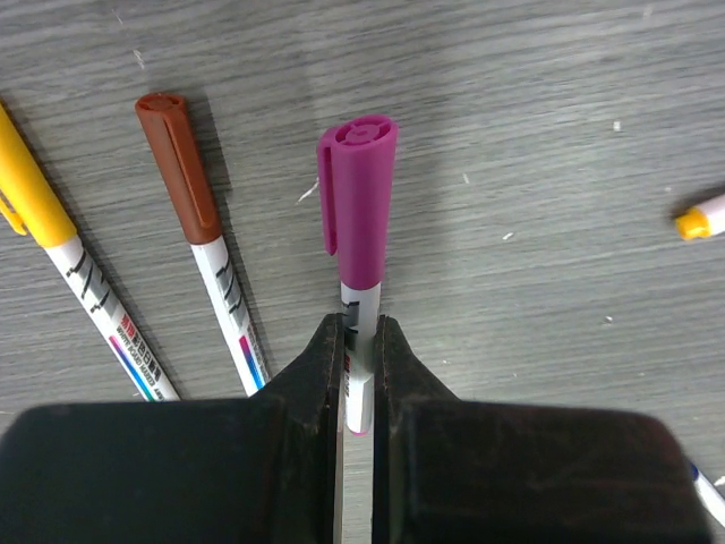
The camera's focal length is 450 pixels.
(1) depth of the pen at <36, 214>
Answer in a sentence.
Solution: The depth is 129 mm.
(2) depth of the purple cap at <356, 152>
Answer in a sentence.
Solution: The depth is 79 mm.
(3) depth of the dark orange-red cap at <162, 112>
Answer in a sentence.
Solution: The depth is 112 mm.
(4) Quick question, how long is the dark orange-red cap at <162, 112>? Tell me briefly.
Solution: Roughly 42 mm.
(5) For my lab report, what is the width of the purple cap at <356, 152>? Tell me briefly.
Solution: roughly 15 mm
